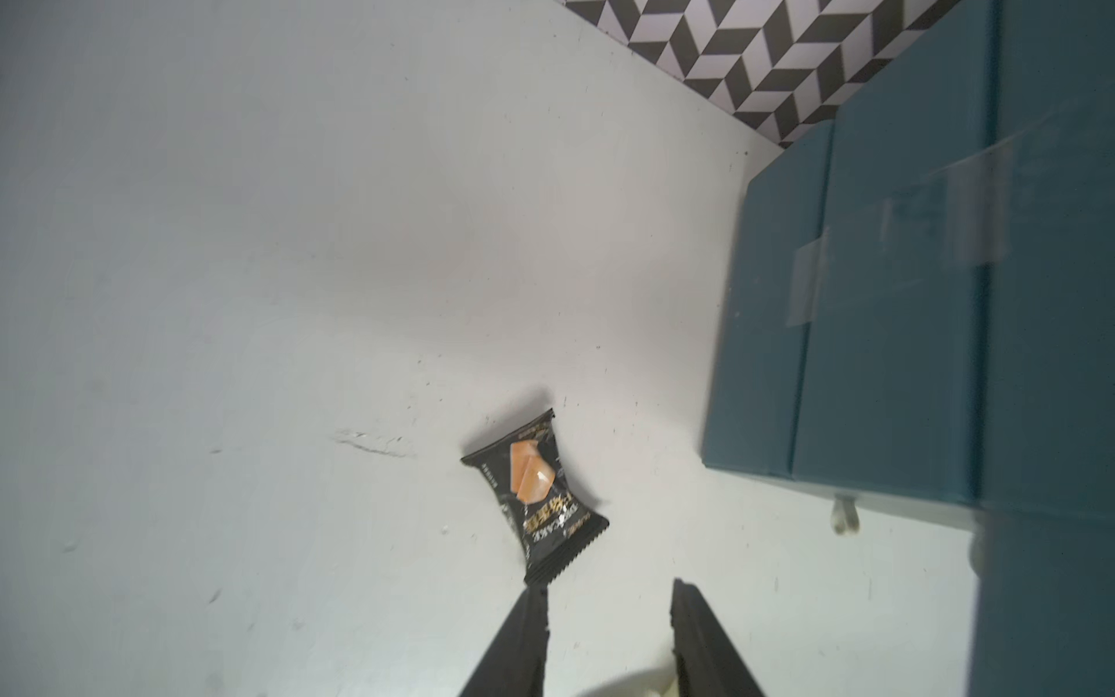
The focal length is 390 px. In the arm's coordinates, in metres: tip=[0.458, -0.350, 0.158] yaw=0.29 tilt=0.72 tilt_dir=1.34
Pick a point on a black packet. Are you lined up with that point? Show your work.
Black packet: at (555, 526)
Where the gripper would land if lowered vertically: (485, 495)
Error right in the image ~ 0.039 m
Error up in the image ~ -0.017 m
Image right, in the arm's axes = (cos(yaw), sin(yaw)) = (cos(0.29), sin(0.29)) = (0.958, 0.286)
Image up, in the arm's axes = (-sin(yaw), cos(yaw)) = (-0.286, 0.958)
Move = error right * image right + error up * image up = 0.039 * (0.958, 0.286) + (-0.017) * (-0.286, 0.958) = (0.042, -0.005) m
Target = tip + move = (0.458, -0.350) + (0.042, -0.005) = (0.500, -0.355) m
Distance to move = sqrt(0.042**2 + (-0.005)**2) = 0.042 m
Lined up (within 0.02 m)? 0.042 >= 0.02, so no
